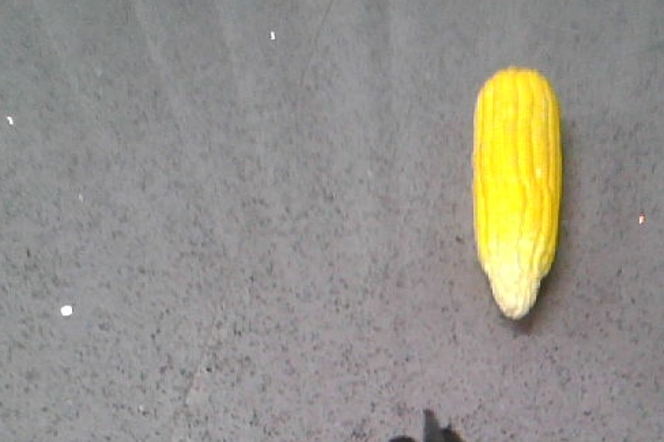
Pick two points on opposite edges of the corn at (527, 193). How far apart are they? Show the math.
Actual span ~ 4.6 cm
Opposite edges: (474, 193), (561, 193)
Span in pixels = 561 - 474 = 87 px
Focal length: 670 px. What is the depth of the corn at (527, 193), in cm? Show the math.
Distance = focal length * actual span / span in pixels = 670 * 4.6 / 87 = 35.4 cm
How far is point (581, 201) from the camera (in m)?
0.402
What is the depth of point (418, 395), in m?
0.317
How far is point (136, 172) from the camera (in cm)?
42.7
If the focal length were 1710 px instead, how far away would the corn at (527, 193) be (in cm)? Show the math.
Distance = focal length * actual span / span in pixels = 1710 * 4.6 / 87 = 90.4 cm
